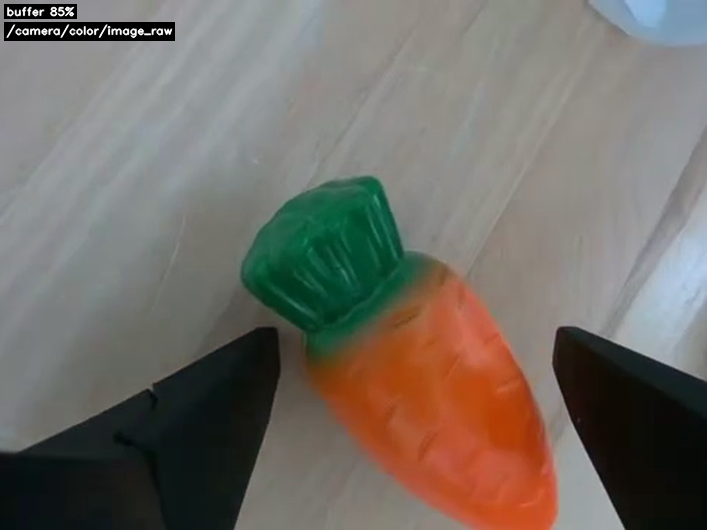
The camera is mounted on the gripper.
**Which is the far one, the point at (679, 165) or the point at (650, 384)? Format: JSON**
{"value": "point at (679, 165)"}

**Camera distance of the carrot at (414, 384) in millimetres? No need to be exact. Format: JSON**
{"value_mm": 91}

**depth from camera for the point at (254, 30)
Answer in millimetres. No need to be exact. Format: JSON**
{"value_mm": 108}

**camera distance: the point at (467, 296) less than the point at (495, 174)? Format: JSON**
{"value": true}

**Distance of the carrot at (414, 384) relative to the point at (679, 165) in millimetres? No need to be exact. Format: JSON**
{"value_mm": 117}

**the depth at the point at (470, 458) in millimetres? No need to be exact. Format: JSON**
{"value_mm": 94}

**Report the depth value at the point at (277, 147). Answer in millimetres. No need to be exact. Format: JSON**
{"value_mm": 110}

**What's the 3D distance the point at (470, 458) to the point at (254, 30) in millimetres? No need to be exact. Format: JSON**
{"value_mm": 103}

